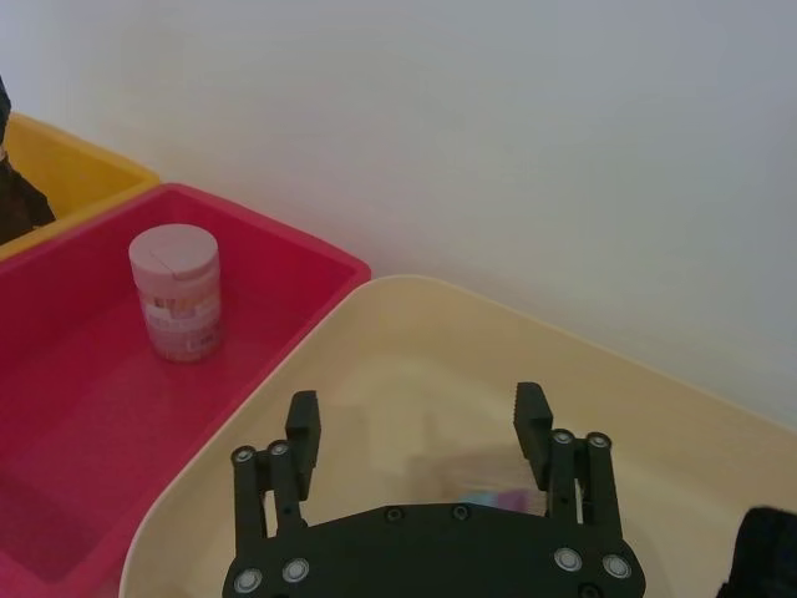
- How wide is the pink-lidded jar, for grasping purposes in meters? Round it.
- 0.05 m
- What does the pink-lidded jar measure lengthwise in meters? Round it.
- 0.09 m
- Which of the pink-lidded jar and the yellow plastic bin located at (x=84, y=180) is the camera farther from?
- The yellow plastic bin
- how far away is the pink-lidded jar located at (x=172, y=256) from the yellow plastic bin located at (x=84, y=180)
(Unit: meters) Round it.
- 0.18 m
